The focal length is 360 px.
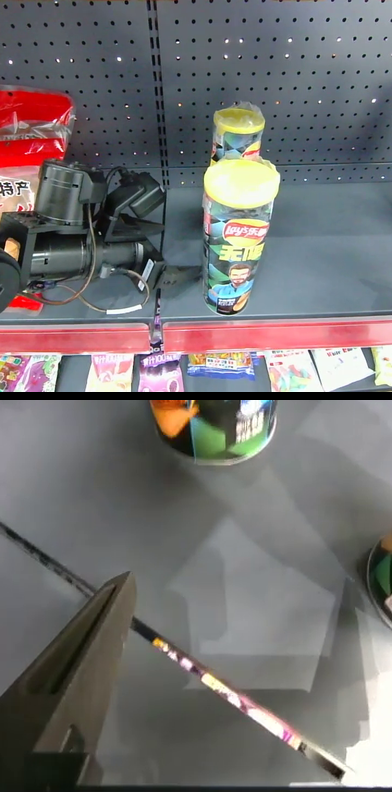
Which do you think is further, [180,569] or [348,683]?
[180,569]

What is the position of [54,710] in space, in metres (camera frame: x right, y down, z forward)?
(-0.027, 0.023, 0.076)

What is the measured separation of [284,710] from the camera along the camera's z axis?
0.148 meters

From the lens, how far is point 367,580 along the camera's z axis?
0.163m

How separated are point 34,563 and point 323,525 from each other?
0.143 metres

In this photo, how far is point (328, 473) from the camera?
0.187 metres

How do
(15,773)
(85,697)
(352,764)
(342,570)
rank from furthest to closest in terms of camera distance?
(342,570) > (352,764) > (85,697) > (15,773)

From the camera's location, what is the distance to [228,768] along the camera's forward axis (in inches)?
5.64

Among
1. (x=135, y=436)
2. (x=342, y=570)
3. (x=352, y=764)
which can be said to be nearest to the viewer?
(x=352, y=764)

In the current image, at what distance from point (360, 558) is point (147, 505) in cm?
11.0

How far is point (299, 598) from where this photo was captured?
0.539 ft

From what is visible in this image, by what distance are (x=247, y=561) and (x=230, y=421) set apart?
0.066 m

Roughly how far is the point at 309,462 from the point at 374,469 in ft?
0.117

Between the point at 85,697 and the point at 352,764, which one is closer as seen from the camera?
the point at 85,697

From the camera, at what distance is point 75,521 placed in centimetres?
19.1

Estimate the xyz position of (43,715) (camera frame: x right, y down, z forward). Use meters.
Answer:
(-0.029, 0.023, 0.075)

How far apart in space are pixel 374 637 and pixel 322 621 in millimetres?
25

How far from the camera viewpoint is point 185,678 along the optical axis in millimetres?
158

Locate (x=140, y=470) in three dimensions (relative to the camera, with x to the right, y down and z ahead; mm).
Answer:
(-28, -66, 198)

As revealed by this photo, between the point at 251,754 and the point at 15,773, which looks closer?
the point at 15,773

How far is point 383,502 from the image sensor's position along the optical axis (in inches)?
6.95

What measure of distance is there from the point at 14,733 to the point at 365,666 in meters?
0.133

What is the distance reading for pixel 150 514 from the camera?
7.42 inches
